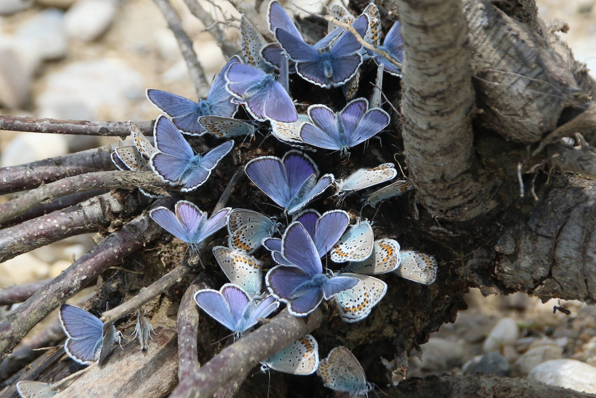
Measured in 3D, the distance from the blue butterfly seen at <321, 55> to the pale pebble seen at <569, 375> is 14.7 centimetres.
The camera sees the blue butterfly seen at <321, 55> at a depth of 26.5 centimetres.
Between the pale pebble seen at <569, 375> and pixel <311, 265>, the object deeper in the scene is the pale pebble seen at <569, 375>.
